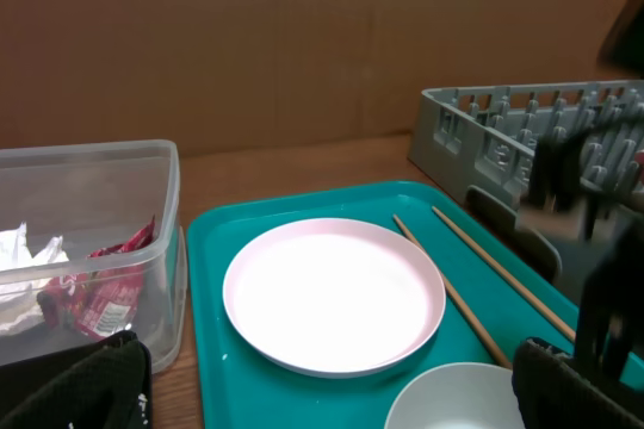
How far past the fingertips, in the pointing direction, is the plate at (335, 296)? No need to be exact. ~20 cm.
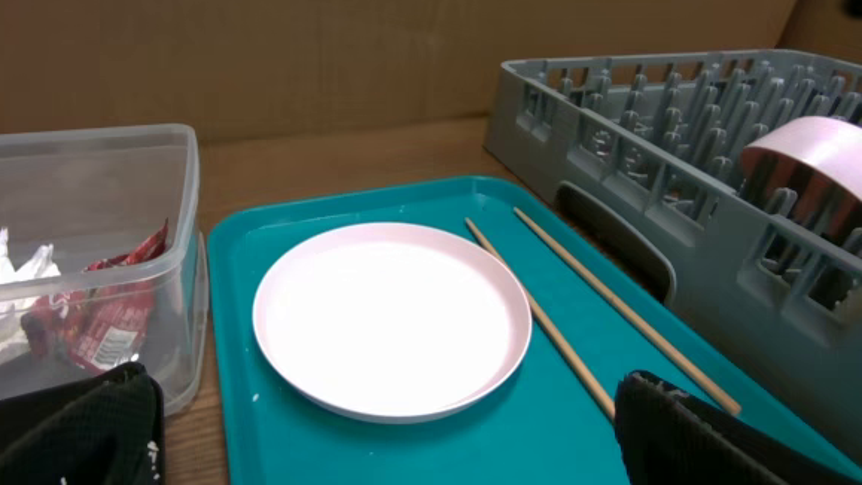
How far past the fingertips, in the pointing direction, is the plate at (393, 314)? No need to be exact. ~21 cm.
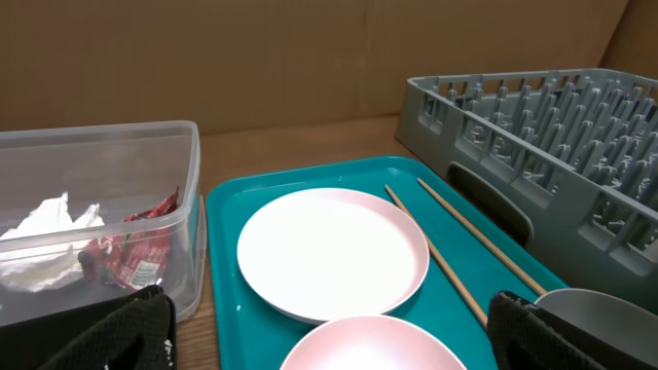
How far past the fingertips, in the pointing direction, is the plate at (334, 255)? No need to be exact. ~20 cm.
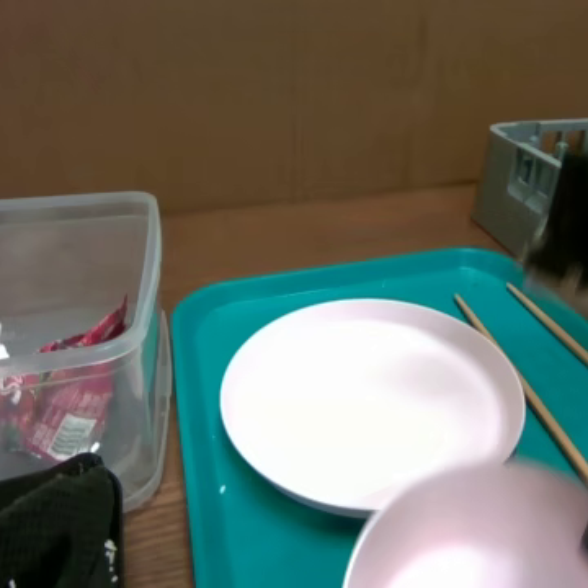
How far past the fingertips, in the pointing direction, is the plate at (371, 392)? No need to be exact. ~22 cm.
